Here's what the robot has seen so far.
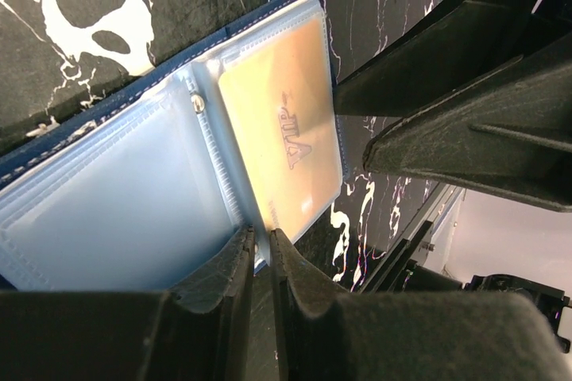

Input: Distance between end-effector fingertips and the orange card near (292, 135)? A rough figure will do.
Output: 45 millimetres
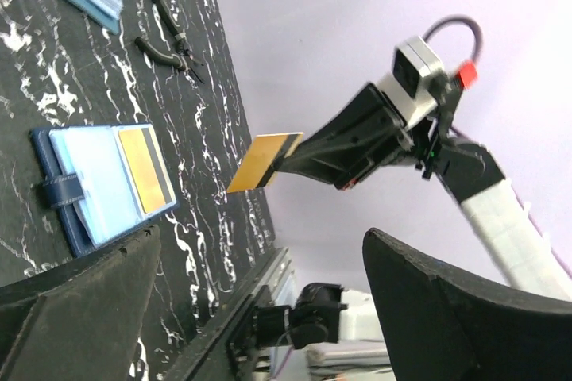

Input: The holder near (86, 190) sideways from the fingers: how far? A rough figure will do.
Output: Left by 140 millimetres
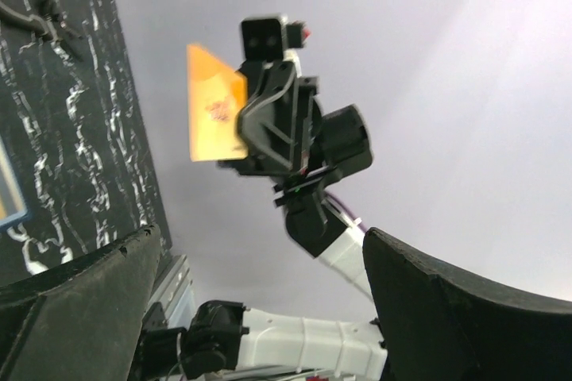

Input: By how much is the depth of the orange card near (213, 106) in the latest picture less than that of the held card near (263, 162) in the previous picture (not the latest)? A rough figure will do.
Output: 138 millimetres
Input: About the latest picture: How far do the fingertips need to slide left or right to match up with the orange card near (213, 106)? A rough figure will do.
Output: Left by 25 millimetres
